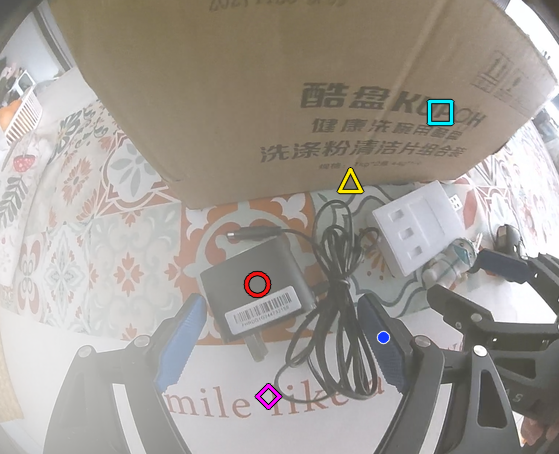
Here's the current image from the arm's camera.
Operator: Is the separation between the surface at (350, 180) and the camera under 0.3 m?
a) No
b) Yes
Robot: b) Yes
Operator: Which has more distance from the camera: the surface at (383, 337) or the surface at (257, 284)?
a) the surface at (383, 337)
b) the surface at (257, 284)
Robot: b) the surface at (257, 284)
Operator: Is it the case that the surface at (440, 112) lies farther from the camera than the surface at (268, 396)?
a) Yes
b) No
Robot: b) No
